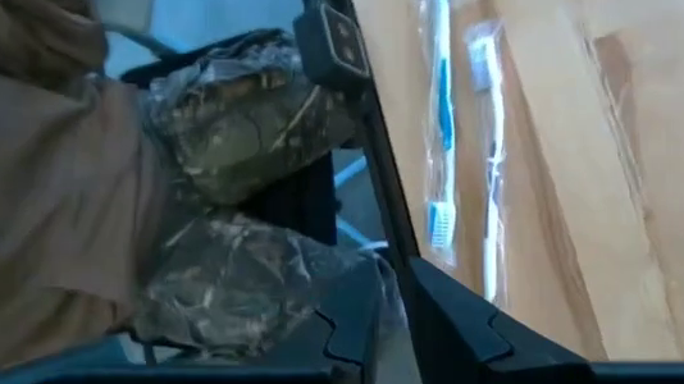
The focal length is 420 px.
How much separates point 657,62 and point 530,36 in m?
0.071

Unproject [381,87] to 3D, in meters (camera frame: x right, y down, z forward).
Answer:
(0.029, -0.077, 0.307)

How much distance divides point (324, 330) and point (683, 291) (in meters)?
0.240

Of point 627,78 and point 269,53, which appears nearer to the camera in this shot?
point 627,78

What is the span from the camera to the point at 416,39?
11.55 inches

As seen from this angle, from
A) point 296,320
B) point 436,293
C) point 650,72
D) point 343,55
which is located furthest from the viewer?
point 296,320

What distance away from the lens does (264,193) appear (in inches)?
23.81

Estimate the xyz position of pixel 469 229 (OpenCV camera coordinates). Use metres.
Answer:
(0.085, 0.025, 0.271)

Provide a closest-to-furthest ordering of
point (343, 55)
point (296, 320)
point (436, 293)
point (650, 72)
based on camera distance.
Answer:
point (436, 293)
point (650, 72)
point (343, 55)
point (296, 320)

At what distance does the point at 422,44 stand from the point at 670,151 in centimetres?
16.5

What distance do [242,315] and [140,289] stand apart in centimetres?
13.1

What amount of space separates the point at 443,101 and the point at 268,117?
0.279m

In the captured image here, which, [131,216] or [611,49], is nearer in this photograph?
[611,49]

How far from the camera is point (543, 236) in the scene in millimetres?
249

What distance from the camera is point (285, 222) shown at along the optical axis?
588mm

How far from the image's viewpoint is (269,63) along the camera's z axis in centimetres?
49.5

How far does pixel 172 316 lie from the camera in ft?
1.691

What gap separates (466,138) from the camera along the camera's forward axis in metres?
0.272

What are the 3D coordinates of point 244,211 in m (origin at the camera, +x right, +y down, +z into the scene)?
(-0.138, 0.029, 0.595)

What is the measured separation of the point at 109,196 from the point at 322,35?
0.332 meters

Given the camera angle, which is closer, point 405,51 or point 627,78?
point 627,78

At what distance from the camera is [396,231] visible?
0.972 feet

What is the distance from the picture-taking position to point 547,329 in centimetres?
24.6
